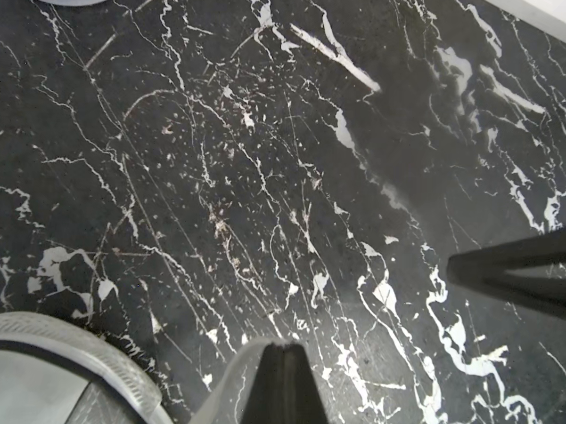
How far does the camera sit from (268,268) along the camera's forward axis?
20.0 cm

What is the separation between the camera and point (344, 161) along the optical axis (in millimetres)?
220

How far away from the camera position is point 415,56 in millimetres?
244

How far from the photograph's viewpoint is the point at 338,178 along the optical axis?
0.713 feet

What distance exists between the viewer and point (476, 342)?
0.763ft

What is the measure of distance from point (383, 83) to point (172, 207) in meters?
0.175

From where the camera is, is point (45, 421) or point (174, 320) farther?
point (174, 320)

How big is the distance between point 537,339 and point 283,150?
0.772 feet

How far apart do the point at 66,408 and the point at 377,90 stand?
245mm

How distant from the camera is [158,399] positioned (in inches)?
6.49

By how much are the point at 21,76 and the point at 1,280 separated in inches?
4.09

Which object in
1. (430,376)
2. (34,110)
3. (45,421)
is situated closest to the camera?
(45,421)

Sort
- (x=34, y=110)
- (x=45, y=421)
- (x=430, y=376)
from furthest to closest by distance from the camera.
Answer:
(x=430, y=376) → (x=34, y=110) → (x=45, y=421)

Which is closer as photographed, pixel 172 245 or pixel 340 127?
pixel 172 245

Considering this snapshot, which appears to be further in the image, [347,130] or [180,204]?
[347,130]

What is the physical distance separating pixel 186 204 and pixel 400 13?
0.220 metres

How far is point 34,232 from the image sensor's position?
170 mm

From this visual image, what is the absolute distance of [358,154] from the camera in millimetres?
223

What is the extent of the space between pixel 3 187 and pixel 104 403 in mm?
117

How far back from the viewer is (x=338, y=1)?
231 mm

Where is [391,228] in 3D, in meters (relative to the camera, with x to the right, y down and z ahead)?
(0.076, 0.010, 0.224)

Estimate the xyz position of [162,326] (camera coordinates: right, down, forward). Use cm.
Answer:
(-6.7, 5.8, 18.2)

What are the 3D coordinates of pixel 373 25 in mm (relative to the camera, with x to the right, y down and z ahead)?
(72, -139, 237)
